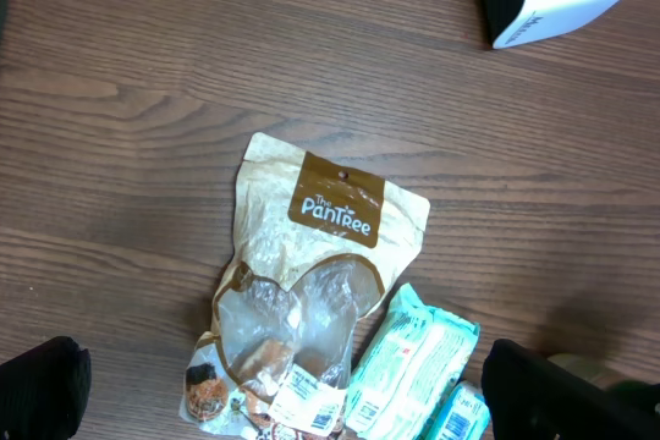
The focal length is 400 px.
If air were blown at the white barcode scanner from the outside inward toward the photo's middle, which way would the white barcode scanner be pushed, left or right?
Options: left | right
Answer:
left
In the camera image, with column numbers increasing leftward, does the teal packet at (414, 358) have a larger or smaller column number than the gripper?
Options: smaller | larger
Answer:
smaller
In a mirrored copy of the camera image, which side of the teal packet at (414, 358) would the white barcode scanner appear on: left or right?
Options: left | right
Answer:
left
